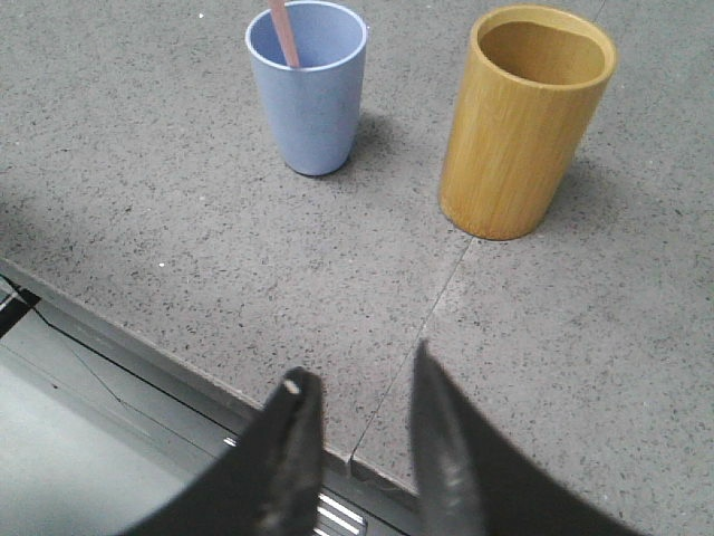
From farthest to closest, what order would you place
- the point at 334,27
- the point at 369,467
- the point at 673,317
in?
the point at 334,27 > the point at 673,317 > the point at 369,467

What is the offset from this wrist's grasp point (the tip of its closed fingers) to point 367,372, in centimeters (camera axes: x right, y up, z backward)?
(0.6, -3.9, -21.8)

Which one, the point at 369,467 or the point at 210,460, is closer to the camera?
the point at 210,460

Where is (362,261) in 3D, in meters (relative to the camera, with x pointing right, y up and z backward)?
(0.006, -0.005, -0.383)

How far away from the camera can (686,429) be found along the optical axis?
0.317 meters

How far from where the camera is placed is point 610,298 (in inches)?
14.45

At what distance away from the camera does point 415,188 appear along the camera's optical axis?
42.4 cm

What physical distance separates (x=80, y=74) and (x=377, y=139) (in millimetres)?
279

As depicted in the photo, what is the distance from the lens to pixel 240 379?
33.0 cm

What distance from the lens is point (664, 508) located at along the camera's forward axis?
0.956 ft

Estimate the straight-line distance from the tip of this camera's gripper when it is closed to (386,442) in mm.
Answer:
207

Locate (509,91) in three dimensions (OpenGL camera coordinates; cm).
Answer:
(8.4, 8.8, -29.8)

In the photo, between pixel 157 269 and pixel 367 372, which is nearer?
pixel 367 372

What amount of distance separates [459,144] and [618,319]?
0.153 metres

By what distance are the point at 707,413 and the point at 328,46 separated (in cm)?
34.0

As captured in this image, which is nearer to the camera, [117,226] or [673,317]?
[673,317]

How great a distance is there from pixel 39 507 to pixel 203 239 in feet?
3.001

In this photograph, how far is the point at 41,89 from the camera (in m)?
0.489

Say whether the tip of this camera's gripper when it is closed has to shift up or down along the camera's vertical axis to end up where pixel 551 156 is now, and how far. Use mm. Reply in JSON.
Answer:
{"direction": "up", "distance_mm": 91}

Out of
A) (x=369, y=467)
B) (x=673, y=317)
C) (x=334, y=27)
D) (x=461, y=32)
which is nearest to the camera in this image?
(x=369, y=467)

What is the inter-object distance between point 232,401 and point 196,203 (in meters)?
0.157

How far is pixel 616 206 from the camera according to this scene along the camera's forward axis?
41.5 centimetres

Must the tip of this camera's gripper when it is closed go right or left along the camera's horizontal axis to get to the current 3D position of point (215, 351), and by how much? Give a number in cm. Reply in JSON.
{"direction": "left", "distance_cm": 8.8}

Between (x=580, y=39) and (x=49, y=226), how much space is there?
37.6 centimetres

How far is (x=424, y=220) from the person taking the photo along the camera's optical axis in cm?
40.5

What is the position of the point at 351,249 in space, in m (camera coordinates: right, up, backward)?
(-0.001, 0.004, -0.389)

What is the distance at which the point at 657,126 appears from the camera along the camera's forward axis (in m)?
0.468
